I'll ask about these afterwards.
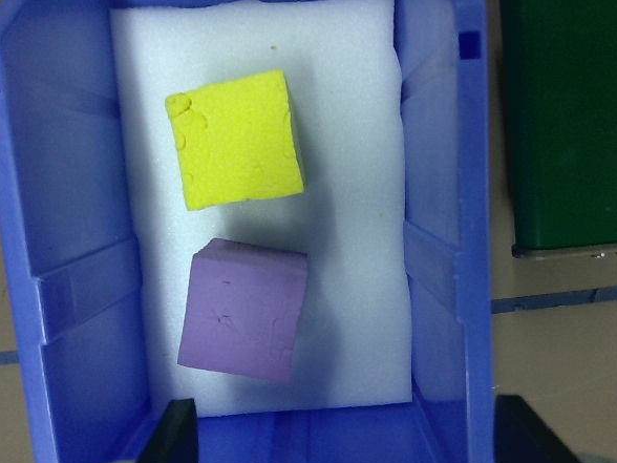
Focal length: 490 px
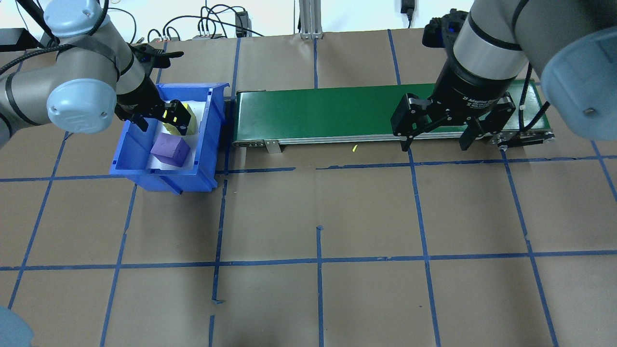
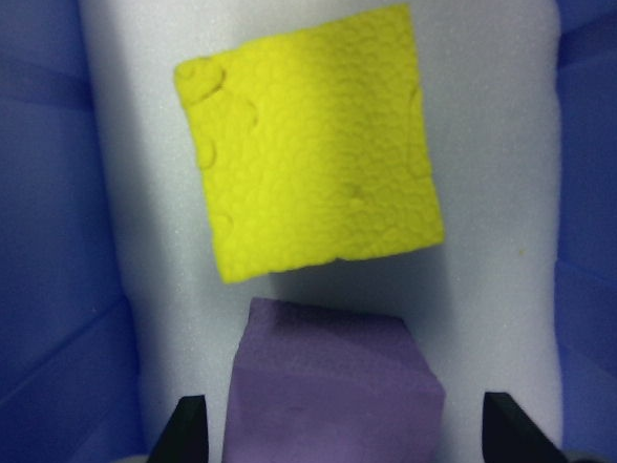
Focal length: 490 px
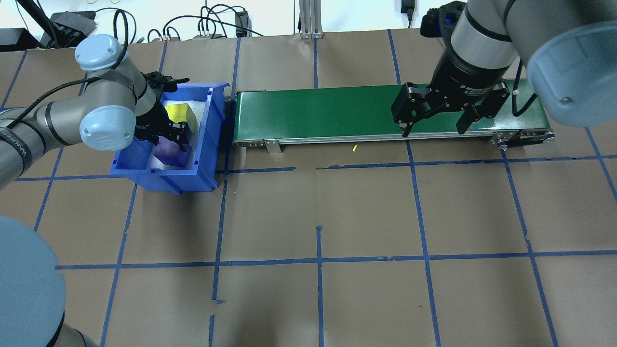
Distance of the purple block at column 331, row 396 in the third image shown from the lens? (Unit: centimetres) Approximately 14 cm.
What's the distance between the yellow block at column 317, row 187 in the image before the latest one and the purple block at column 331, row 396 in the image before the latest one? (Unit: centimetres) Around 6 cm.
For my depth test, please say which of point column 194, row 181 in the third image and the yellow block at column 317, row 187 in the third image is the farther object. Farther: point column 194, row 181 in the third image
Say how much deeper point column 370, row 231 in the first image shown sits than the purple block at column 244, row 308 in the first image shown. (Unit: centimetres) Roughly 5 cm farther from the camera.
